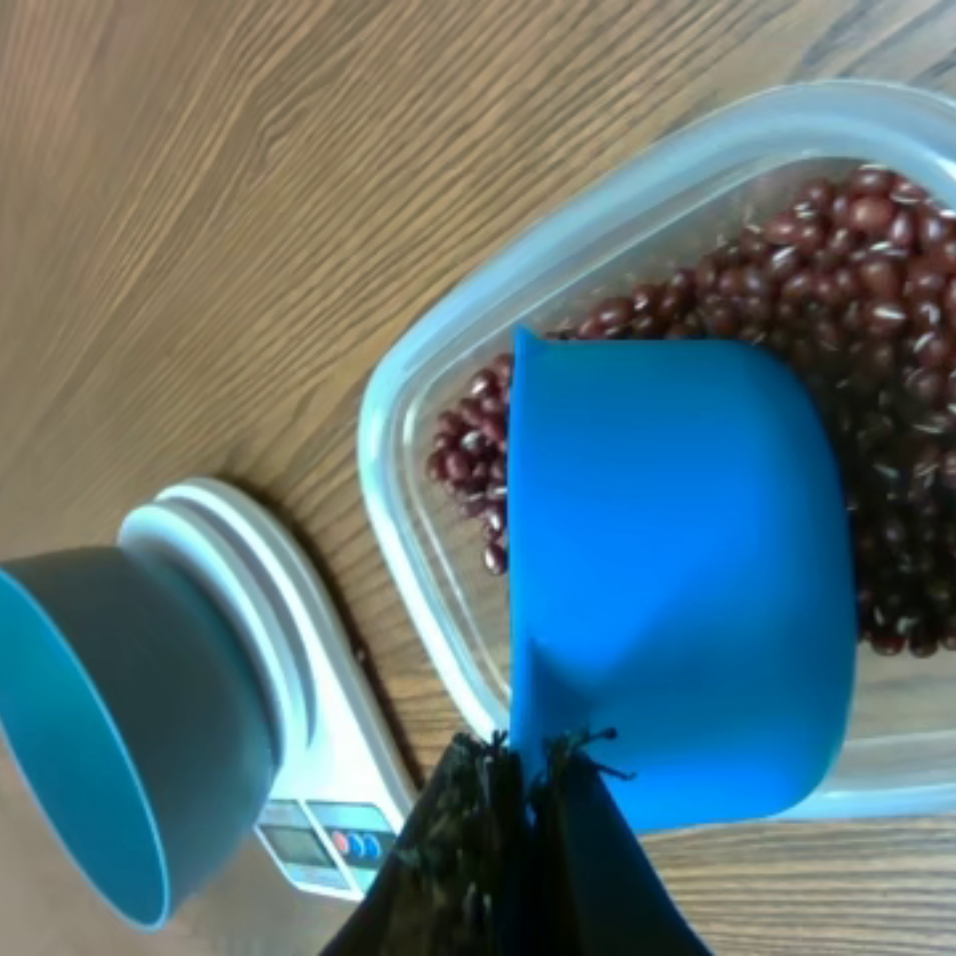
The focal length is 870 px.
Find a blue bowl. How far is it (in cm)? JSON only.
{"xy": [126, 694], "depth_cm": 30.5}
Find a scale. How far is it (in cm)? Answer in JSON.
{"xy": [338, 808], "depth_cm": 39.2}
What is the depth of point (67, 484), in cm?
54.3
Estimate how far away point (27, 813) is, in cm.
92.3
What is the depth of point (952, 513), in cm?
15.7
